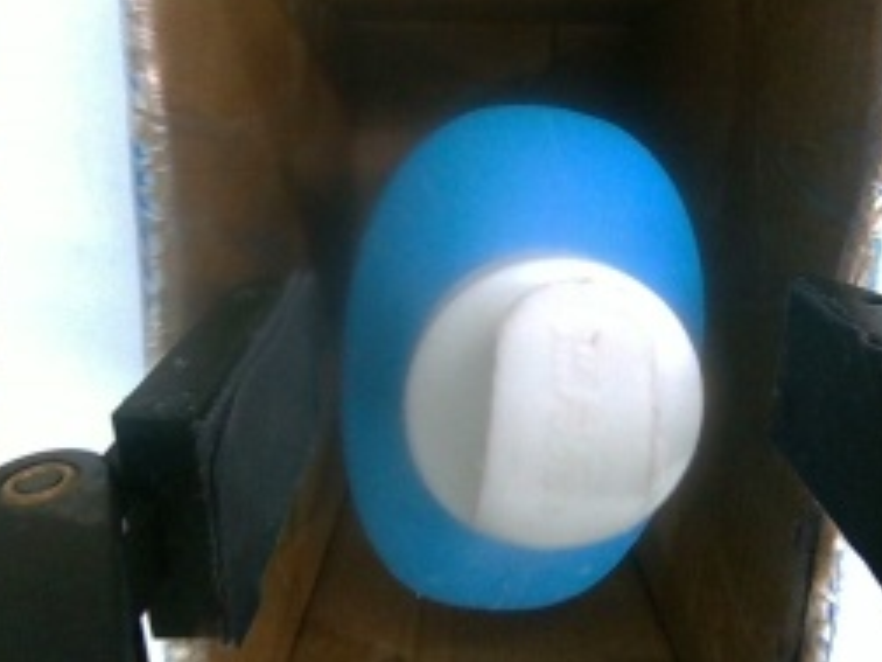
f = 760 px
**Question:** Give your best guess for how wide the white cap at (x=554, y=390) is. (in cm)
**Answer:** Around 3.1 centimetres across.

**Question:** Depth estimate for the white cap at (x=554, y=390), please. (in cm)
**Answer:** 7.4 centimetres from the camera.

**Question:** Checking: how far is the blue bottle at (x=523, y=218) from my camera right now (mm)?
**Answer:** That's 99 millimetres.

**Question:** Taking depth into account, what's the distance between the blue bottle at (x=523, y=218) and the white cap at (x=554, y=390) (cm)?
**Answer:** Looks like 3.1 centimetres.

